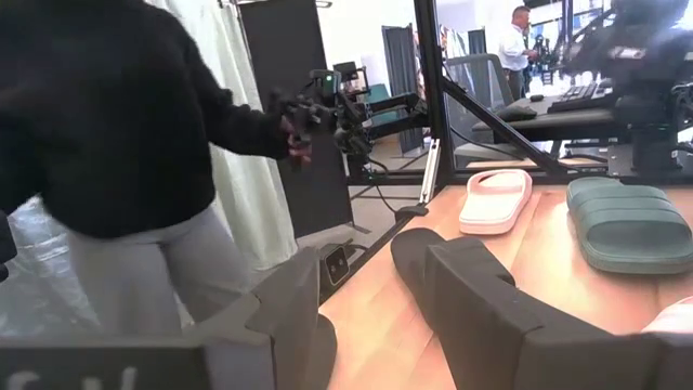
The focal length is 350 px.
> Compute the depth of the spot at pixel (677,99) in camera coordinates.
53.5 centimeters.
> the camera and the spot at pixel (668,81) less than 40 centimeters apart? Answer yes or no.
No.
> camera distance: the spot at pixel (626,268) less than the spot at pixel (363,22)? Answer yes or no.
Yes.
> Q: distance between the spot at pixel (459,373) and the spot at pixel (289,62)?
248.8 centimeters.
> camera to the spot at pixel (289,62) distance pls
235.2 centimeters.
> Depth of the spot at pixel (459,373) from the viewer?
8.5 centimeters.
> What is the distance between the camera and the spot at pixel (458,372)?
8.5 centimeters.
